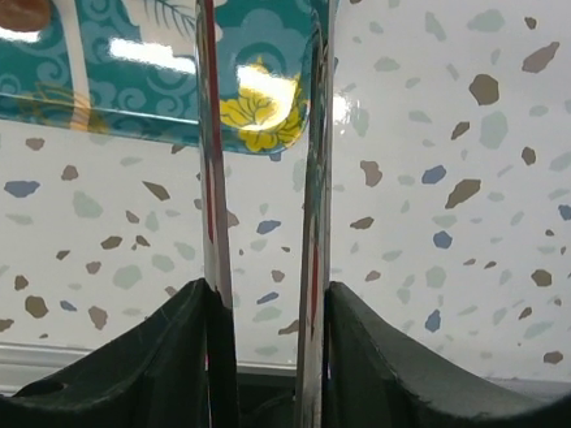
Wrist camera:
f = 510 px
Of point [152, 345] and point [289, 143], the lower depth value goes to point [152, 345].
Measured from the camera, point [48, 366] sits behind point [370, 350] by 0.27 m.
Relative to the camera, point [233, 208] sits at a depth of 0.32 m.
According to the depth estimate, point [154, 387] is 0.08 m from the camera.
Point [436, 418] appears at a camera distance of 0.05 m.
